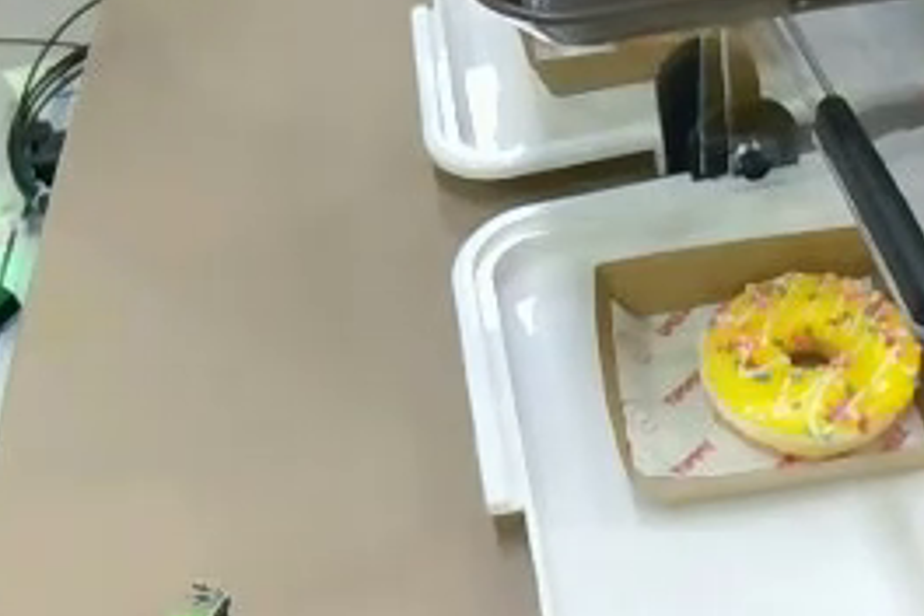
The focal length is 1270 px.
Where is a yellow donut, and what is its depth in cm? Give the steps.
Pixel: (813, 358)
Edges: (701, 365), (918, 365)
Size in the image = 918 − 701 = 217 px
Real size ≈ 9.3 cm
Depth = focal length × real size / size in the image = 1270 × 9.3 / 217 = 54.4 cm
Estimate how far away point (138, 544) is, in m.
0.557
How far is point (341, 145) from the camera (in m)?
0.747
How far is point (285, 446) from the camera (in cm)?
58.8
